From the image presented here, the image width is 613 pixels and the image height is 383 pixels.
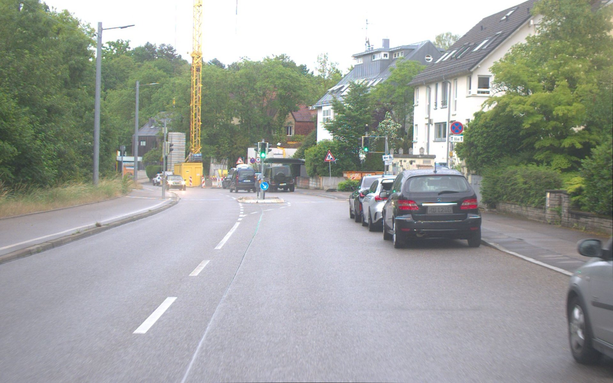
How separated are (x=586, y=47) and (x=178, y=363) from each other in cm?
3052

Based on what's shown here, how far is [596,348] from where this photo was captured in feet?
28.3

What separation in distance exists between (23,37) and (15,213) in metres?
28.0

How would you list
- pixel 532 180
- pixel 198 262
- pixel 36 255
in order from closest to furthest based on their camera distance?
pixel 198 262 < pixel 36 255 < pixel 532 180

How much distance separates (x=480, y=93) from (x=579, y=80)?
3391 cm

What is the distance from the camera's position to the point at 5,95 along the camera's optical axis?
124ft

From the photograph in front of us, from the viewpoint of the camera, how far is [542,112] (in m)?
34.4

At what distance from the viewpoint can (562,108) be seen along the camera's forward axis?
114ft

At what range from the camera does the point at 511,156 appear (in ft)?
125

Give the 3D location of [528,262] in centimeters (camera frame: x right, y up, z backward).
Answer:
(386, -128, -1887)

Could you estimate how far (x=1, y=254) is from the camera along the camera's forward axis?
1981 cm

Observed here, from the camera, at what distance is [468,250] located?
2175cm

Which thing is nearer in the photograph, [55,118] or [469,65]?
[55,118]

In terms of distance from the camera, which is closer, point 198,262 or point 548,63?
point 198,262

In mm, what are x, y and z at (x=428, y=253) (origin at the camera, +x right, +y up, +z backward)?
(2374, -1247, -20881)

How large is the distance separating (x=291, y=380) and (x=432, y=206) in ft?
45.5

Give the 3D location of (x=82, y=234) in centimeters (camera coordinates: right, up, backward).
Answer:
(-529, -110, -2609)

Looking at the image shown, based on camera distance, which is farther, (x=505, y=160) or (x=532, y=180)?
(x=505, y=160)

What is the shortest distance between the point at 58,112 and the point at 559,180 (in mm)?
24175

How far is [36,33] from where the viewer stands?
5765 cm

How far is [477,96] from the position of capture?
7049 centimetres

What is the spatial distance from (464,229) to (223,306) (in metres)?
9.89

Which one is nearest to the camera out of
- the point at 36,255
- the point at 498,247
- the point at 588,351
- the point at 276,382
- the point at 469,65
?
the point at 276,382
